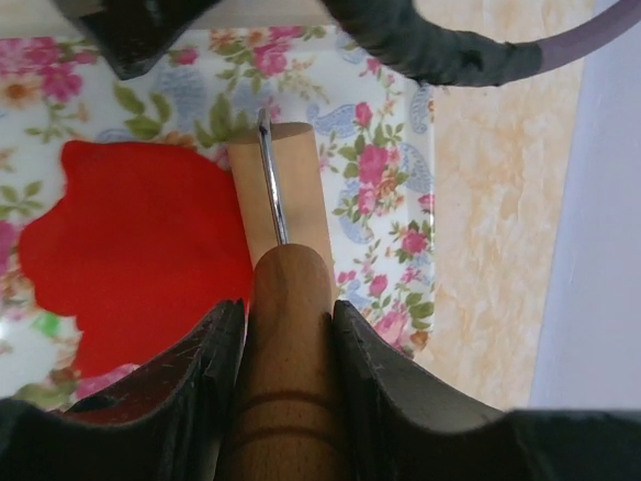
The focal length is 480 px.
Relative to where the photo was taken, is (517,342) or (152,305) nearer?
(152,305)

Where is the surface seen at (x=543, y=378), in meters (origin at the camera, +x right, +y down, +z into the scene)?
(0.228, 0.141, 0.492)

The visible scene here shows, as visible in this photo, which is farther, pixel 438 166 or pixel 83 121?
pixel 438 166

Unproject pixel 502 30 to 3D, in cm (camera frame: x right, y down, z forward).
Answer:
(12.6, -14.7, 33.7)

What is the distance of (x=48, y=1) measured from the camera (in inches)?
6.94

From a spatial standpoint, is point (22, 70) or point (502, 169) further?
point (502, 169)

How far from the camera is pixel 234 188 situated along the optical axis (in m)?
0.236

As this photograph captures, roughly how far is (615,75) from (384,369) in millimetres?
442

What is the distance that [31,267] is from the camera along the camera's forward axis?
188mm

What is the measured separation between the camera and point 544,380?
49.4cm

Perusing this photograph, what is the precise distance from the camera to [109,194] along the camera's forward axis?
0.660 ft

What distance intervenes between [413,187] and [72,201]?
0.208 meters

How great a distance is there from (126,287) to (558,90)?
36.5 cm

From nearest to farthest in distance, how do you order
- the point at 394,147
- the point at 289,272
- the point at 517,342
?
the point at 289,272
the point at 394,147
the point at 517,342

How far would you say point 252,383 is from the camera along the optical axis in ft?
0.271

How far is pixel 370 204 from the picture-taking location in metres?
0.298

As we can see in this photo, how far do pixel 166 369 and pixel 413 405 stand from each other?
4.4 cm

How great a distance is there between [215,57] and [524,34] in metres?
0.248

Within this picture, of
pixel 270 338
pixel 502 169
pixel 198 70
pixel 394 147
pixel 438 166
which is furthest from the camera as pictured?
pixel 502 169

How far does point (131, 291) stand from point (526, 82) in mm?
321

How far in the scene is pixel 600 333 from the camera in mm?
452

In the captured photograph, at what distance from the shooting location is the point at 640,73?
1.323 ft

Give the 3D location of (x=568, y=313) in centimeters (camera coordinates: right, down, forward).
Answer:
(24.2, 7.2, 47.4)
